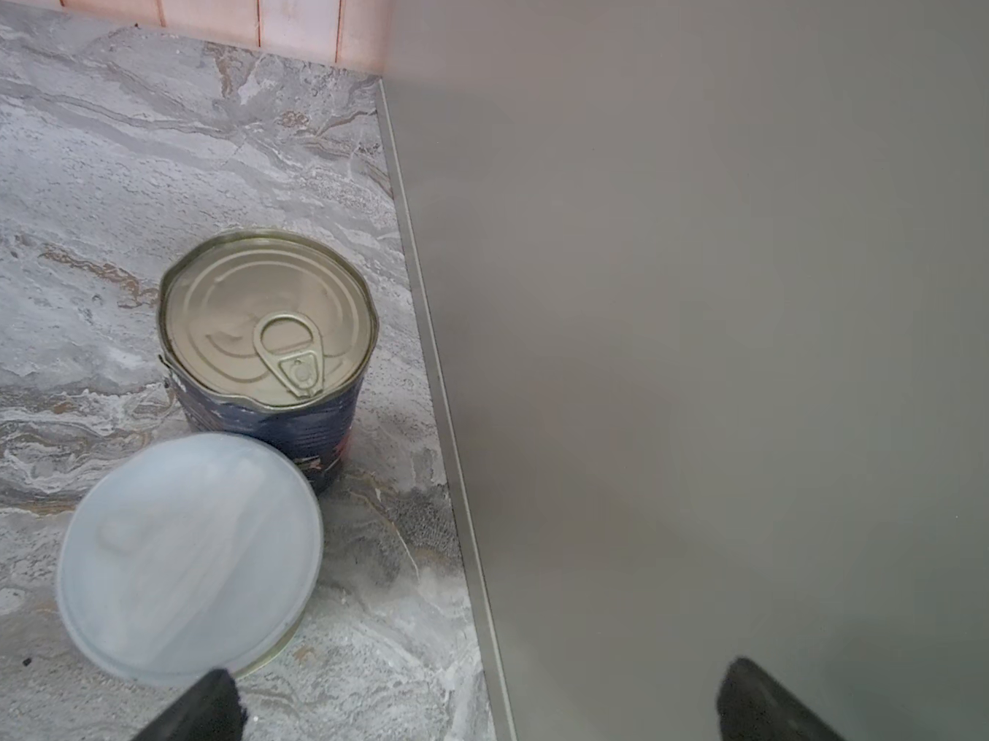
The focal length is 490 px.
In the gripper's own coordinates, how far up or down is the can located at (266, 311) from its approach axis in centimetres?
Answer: up by 3.8
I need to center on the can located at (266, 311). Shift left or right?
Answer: left
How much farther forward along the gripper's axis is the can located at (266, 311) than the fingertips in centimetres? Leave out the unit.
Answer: 11.5
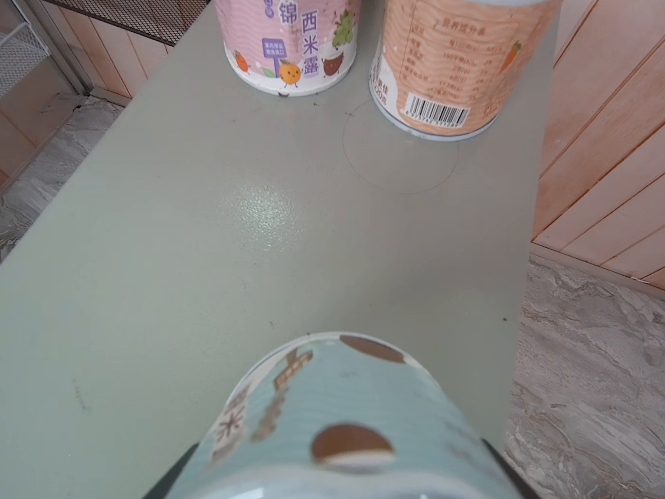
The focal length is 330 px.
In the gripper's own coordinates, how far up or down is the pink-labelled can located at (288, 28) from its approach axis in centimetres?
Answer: up by 11.4
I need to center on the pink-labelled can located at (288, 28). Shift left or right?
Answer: left
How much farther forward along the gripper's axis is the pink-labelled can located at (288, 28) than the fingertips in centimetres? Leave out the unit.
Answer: 11.6
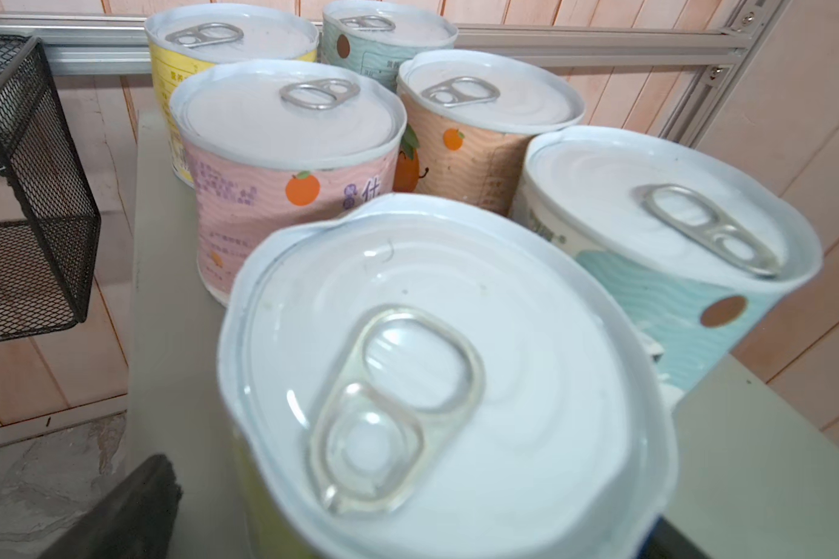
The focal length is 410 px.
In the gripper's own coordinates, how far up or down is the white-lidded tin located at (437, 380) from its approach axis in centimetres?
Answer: up by 3.8
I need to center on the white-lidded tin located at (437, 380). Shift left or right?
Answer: right
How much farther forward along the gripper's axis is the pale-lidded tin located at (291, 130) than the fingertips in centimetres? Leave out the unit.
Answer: 6.3
